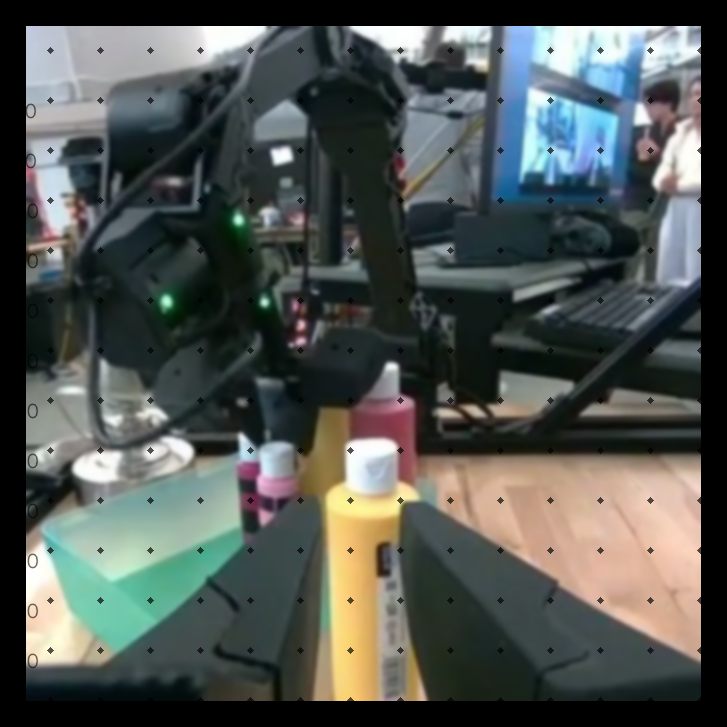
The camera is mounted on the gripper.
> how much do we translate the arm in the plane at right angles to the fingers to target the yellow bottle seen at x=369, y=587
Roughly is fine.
Right: 3 cm, then down: 15 cm.
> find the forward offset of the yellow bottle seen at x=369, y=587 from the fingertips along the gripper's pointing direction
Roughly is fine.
~20 cm.
